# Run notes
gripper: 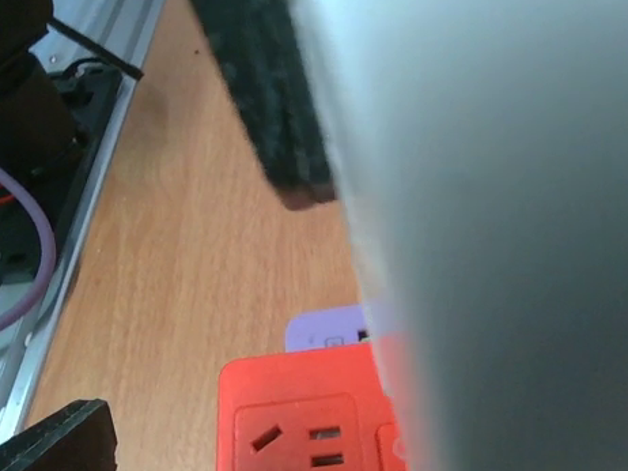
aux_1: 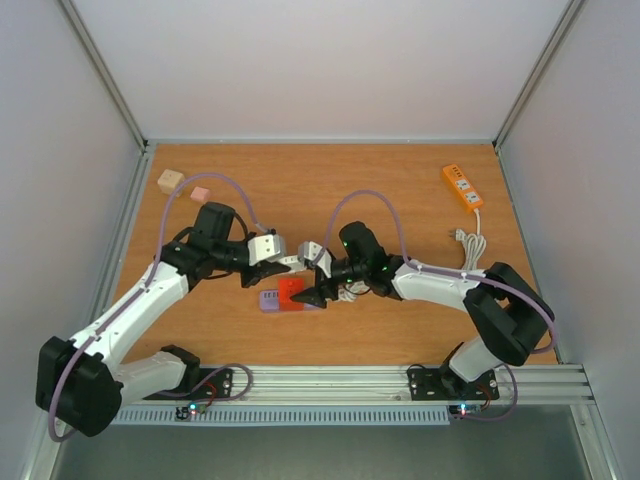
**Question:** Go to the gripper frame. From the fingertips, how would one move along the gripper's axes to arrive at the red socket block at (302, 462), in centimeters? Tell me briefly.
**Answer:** About 0.6 cm left, 3.1 cm down and 2.0 cm forward.

